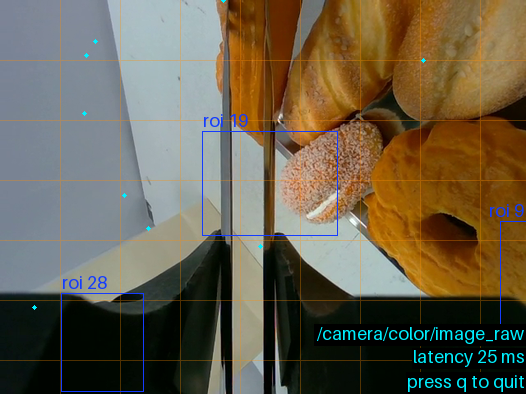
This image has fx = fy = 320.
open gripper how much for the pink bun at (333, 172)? 5.6 centimeters
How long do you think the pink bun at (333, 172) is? 9.0 centimeters
